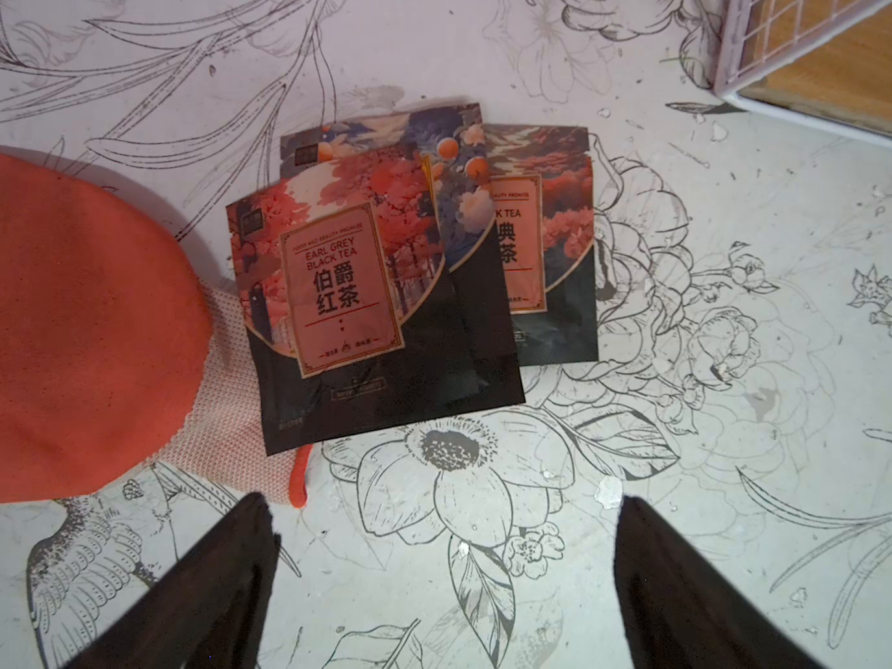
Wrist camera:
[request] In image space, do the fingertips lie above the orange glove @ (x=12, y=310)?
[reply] No.
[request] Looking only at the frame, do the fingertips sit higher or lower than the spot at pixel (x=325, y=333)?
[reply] The fingertips are lower in the frame.
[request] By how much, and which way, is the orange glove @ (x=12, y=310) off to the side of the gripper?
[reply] For the orange glove @ (x=12, y=310): 15.3 cm to the left.
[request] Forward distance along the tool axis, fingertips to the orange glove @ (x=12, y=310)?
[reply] Roughly 6.9 cm ahead of the tips.
